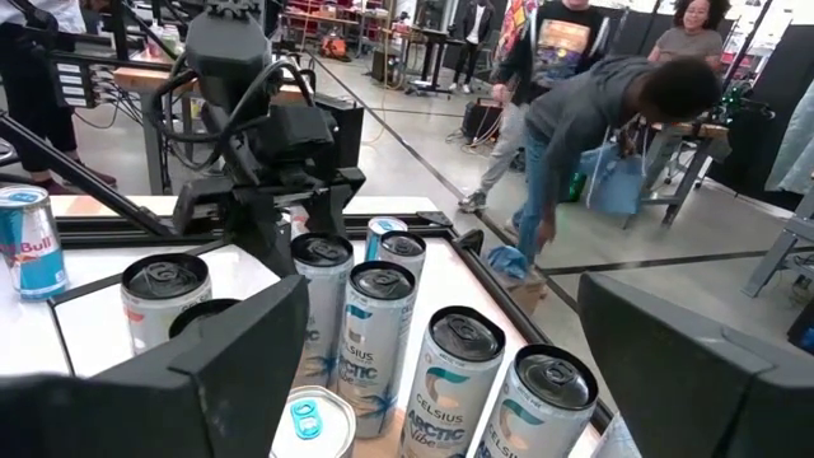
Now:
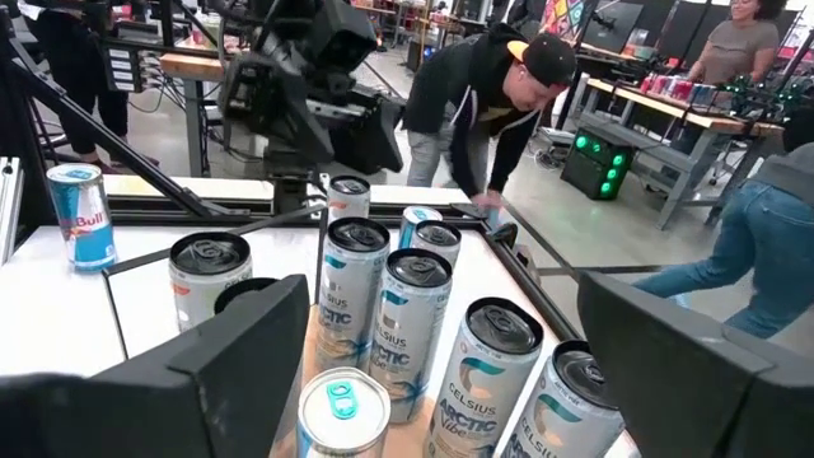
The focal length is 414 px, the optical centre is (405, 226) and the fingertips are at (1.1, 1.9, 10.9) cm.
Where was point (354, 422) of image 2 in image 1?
[319, 441]
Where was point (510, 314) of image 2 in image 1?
[473, 322]
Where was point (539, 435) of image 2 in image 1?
[506, 440]
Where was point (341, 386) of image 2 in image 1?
[305, 405]
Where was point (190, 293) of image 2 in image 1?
[144, 319]
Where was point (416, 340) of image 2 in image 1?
[383, 353]
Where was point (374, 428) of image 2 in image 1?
[340, 445]
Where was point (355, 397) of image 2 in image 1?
[319, 416]
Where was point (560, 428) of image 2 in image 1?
[524, 431]
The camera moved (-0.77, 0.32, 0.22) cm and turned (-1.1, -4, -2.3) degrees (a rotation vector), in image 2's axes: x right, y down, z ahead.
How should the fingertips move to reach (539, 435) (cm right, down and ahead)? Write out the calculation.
In image 1: (506, 440)
Lens distortion: small, but there's too little parallax to triangulate reliably
Depth ≈ 26.3 cm
Right of the camera ≈ 8.6 cm
Down from the camera ≈ 13.4 cm
Offset = (right, down, depth) - fingertips = (8.6, 13.4, 26.3) - (1.1, 1.9, 10.9) = (7.5, 11.5, 15.4) cm
Between the fingers? no
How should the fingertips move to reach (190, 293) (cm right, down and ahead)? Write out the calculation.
In image 1: (144, 319)
Lens distortion: small
Without the rotation = (144, 319) rotated by (1.1, 4, 2.3) degrees = (180, 298)
Parallax in x = 180 - 190 = -10 px
Pixels from centre = 180 - 405 = -225 px
Depth = (focal length · move right - pixels from centre · move ahead) / parallax = (414 · (-0.77) - (-225) · 0.22) / (-10) = (-318.78 - (-49.5)) / (-10) = -269.28 / (-10) = 26.9 cm
Right of the camera ≈ -14.1 cm
Down from the camera ≈ 4.4 cm
Offset = (right, down, depth) - fingertips = (-14.1, 4.4, 26.9) - (1.1, 1.9, 10.9) = (-15.2, 2.5, 16.0) cm
Between the fingers? no
